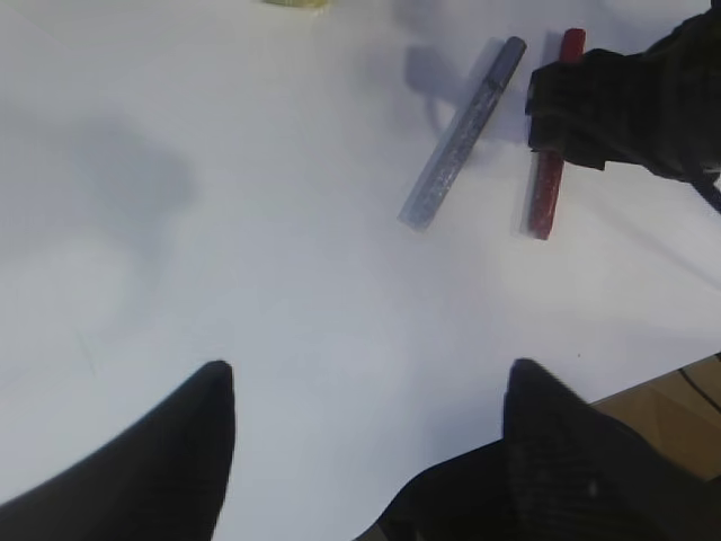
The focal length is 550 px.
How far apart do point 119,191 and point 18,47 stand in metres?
0.084

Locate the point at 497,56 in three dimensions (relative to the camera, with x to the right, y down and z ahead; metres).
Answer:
(0.084, -0.120, 0.342)

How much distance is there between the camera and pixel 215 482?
0.347ft

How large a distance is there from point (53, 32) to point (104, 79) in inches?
1.27

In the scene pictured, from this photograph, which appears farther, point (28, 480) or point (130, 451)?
point (28, 480)

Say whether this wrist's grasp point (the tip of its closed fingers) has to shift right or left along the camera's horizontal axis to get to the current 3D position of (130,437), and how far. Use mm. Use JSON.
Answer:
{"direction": "left", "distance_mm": 38}

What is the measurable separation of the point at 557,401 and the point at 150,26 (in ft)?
0.935

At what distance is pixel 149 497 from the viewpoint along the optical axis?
0.250 feet

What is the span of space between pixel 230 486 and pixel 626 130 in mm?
273

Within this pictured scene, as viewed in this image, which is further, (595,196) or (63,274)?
(595,196)

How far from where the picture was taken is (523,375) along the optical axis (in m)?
0.110

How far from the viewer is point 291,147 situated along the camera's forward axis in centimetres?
31.6

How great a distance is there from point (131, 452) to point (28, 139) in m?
0.257

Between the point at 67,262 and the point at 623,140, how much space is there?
0.907 feet

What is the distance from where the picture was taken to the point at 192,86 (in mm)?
302

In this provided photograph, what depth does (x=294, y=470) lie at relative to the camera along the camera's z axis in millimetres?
323

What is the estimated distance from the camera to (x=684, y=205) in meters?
0.381

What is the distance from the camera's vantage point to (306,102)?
0.317 m

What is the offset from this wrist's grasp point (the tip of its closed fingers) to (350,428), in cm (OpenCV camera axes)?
(-0.8, 7.3, 20.9)

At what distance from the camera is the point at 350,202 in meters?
0.326

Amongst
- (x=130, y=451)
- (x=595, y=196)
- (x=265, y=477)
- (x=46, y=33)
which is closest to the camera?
(x=130, y=451)

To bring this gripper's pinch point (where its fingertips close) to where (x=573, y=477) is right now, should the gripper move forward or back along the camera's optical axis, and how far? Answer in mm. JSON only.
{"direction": "back", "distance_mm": 34}

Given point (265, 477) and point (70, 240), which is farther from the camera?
point (265, 477)

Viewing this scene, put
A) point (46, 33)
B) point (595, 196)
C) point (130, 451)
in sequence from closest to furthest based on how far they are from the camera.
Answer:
1. point (130, 451)
2. point (46, 33)
3. point (595, 196)

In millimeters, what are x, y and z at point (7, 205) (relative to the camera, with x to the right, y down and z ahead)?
(-179, -23, 283)

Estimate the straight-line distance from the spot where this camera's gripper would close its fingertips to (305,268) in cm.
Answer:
20.4

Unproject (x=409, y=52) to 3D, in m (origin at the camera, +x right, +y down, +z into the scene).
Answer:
(0.029, -0.118, 0.330)
